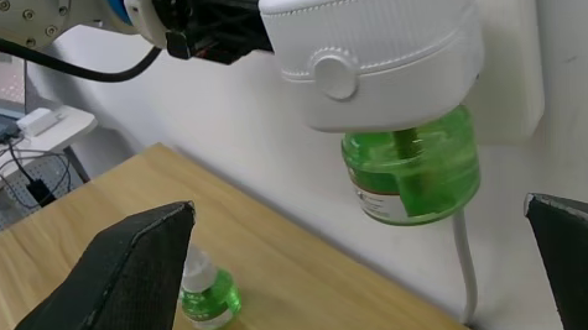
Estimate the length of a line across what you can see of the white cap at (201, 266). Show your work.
True size ≈ 3.3 cm
Edge pixels: (195, 292), (205, 252)
Size in pixels = sqrt((205 - 195)^2 + (292 - 252)^2) = 41 px
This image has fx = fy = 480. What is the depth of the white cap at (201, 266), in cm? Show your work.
Depth = focal length * true size / size in pixels = 480 * 3.3 / 41 = 38.6 cm
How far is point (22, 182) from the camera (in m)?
0.888
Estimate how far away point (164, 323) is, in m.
0.085
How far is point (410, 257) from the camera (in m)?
0.419
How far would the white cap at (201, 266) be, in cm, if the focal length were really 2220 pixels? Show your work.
Depth = focal length * true size / size in pixels = 2220 * 3.3 / 41 = 178.7 cm
